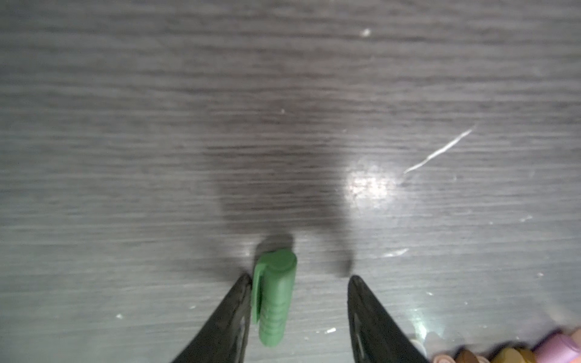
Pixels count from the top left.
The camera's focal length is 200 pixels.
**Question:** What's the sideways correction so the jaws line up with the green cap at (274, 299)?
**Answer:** left 0.9 centimetres

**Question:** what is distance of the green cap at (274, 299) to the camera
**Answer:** 8.5 centimetres

